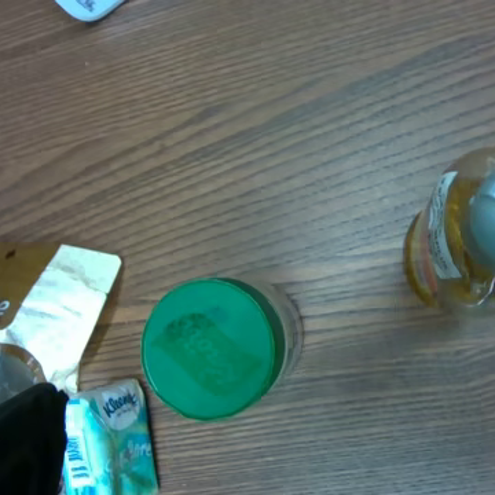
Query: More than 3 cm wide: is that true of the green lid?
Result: yes
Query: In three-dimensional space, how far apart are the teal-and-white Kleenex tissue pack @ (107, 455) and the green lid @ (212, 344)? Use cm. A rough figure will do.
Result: roughly 11 cm
